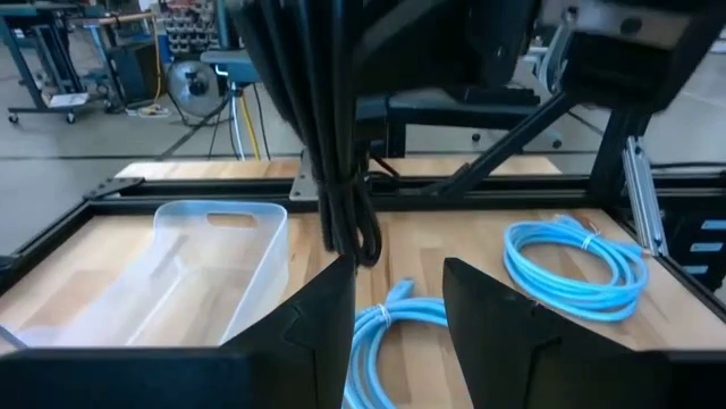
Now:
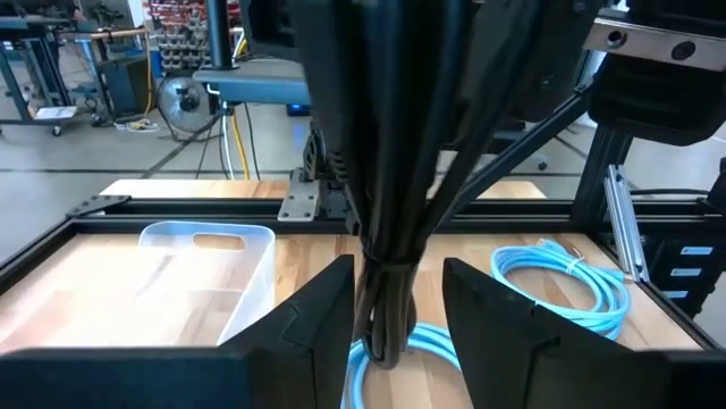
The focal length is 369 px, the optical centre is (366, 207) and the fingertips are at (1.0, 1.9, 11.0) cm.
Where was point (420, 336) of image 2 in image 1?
[432, 311]
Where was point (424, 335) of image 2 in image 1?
[436, 309]
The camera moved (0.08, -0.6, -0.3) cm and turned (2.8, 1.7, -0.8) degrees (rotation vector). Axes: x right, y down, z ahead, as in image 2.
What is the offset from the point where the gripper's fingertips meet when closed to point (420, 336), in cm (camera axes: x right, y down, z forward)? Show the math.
In image 1: (432, 311)
Lens distortion: small
With the camera's turn undone = (432, 311) rotated by (-2.8, -1.7, 0.8) degrees = (420, 331)
Disparity in y = 331 - 336 = -5 px, too small to triangulate
Depth by eye ≈ 34.0 cm
Right of the camera = (x - centre x) × depth / focal length = (420 - 366) × 34.0 / 369 = 5.0 cm
Down from the camera = (y - centre y) × depth / focal length = (336 - 207) × 34.0 / 369 = 11.9 cm
Offset = (right, down, depth) - fingertips = (5.0, 11.9, 34.0) - (1.0, 1.9, 11.0) = (4.0, 10.0, 23.0) cm
Is that point where the fingertips would close? no
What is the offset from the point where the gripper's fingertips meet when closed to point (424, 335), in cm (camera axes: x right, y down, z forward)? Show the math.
In image 1: (436, 309)
Lens distortion: small
With the camera's turn undone = (436, 309) rotated by (-2.8, -1.7, 0.8) degrees = (424, 329)
Disparity in y = 329 - 335 = -6 px, too small to triangulate
Depth by eye ≈ 33.9 cm
Right of the camera = (x - centre x) × depth / focal length = (424 - 366) × 33.9 / 369 = 5.3 cm
Down from the camera = (y - centre y) × depth / focal length = (335 - 207) × 33.9 / 369 = 11.8 cm
Offset = (right, down, depth) - fingertips = (5.3, 11.8, 33.9) - (1.0, 1.9, 11.0) = (4.3, 9.9, 22.9) cm
Is that point where the fingertips would close? no
